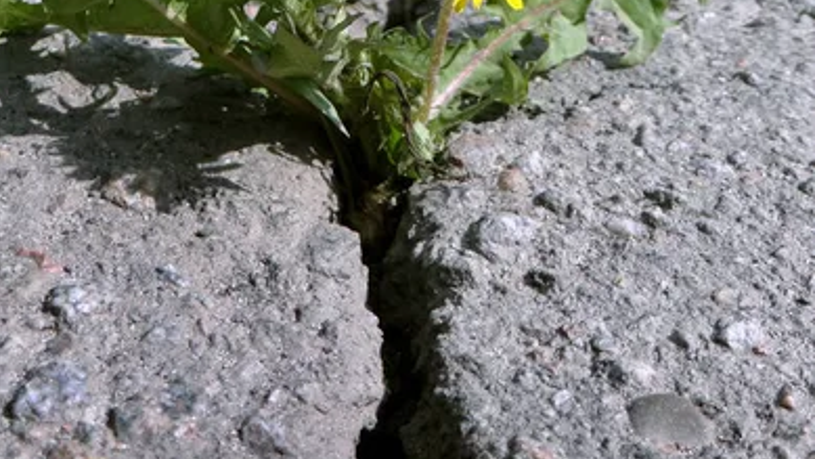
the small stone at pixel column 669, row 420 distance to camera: 0.373 meters
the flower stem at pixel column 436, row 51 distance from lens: 0.410 meters
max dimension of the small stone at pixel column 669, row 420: 0.014 meters
